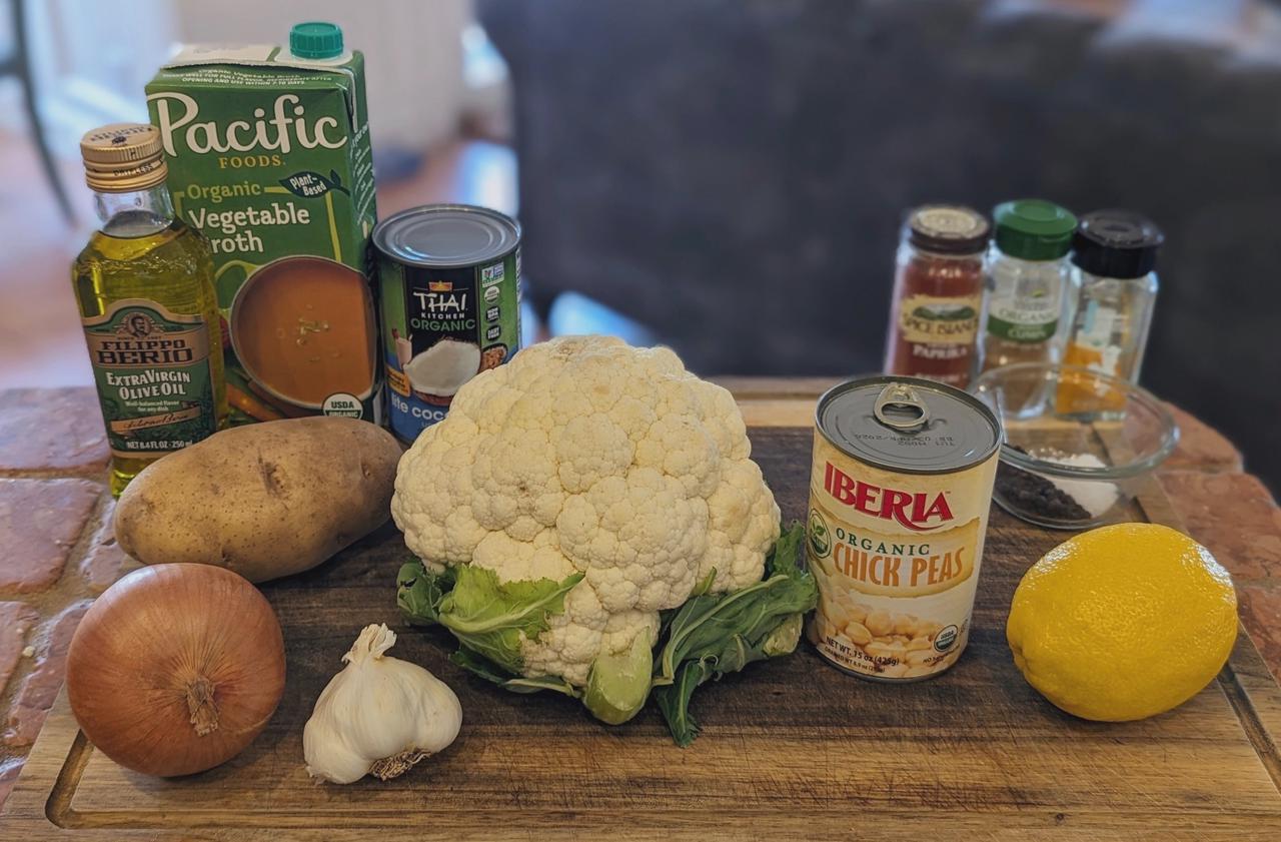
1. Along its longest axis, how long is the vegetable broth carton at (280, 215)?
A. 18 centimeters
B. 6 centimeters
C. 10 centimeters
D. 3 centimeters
A
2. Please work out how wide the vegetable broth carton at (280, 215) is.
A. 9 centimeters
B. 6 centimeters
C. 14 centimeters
A
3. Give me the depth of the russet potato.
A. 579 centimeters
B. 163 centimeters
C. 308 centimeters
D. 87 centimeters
D
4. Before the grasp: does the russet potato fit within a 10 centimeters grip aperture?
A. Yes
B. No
A
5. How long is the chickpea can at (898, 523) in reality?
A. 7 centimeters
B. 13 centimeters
B
